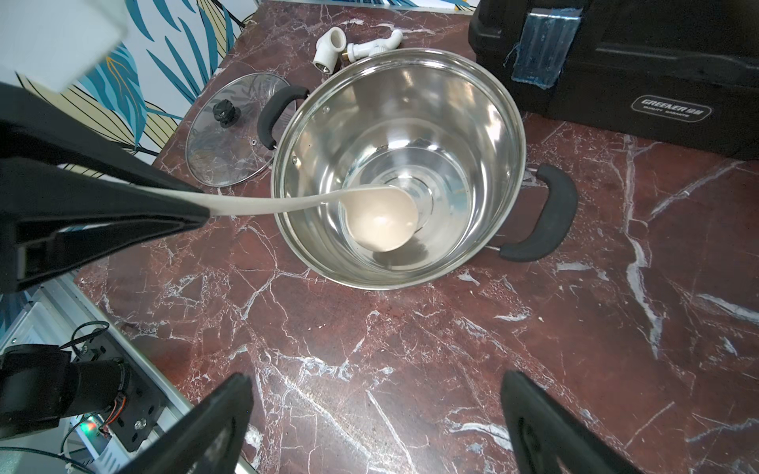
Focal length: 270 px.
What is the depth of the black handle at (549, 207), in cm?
20.9
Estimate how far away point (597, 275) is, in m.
0.292
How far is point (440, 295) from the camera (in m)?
0.328
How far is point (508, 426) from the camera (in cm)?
9.0
